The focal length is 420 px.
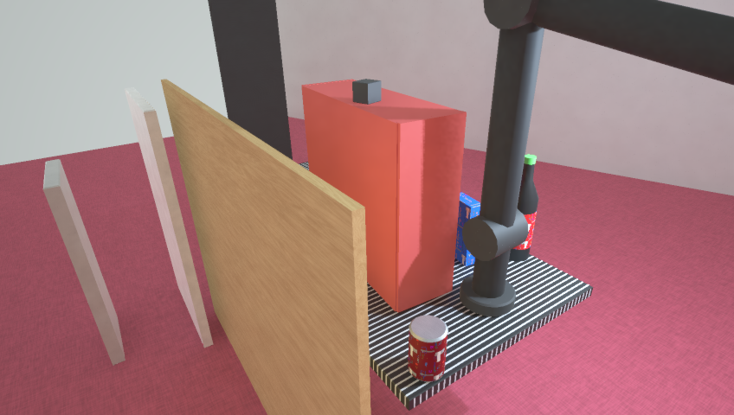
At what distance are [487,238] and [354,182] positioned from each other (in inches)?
13.65

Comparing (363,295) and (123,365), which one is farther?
(123,365)

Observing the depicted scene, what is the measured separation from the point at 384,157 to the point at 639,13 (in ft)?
1.583

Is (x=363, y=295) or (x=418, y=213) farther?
(x=418, y=213)

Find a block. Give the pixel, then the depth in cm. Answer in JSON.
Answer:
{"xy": [366, 91], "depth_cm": 95.0}

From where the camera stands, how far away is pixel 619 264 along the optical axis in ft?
7.506

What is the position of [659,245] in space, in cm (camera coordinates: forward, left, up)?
(244.3, -170.1, -22.4)

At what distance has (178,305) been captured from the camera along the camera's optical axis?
2058 millimetres

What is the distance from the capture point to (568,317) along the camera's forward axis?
75.40 inches

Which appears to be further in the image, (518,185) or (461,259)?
(461,259)

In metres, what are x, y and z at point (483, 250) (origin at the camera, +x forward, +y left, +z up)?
(0.927, -0.257, -0.095)

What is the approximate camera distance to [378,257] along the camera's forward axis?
1021mm

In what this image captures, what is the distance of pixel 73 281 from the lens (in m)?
2.262

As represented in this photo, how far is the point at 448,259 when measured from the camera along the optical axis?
3.361 feet

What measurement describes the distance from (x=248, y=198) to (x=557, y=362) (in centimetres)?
142.4

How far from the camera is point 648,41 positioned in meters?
0.599

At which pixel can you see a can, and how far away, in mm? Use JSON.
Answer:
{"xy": [427, 347], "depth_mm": 779}

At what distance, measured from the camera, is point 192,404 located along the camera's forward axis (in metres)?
1.546

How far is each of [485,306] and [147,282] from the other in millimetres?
1928
